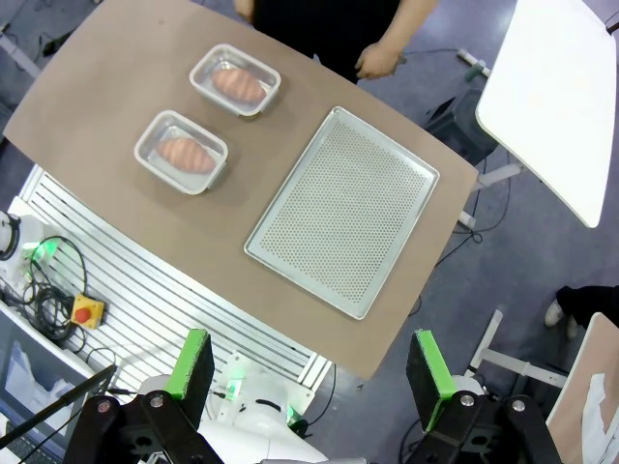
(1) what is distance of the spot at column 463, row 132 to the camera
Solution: 1.35 m
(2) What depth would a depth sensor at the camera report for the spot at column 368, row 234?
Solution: 0.79 m
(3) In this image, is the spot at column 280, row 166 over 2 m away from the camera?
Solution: No
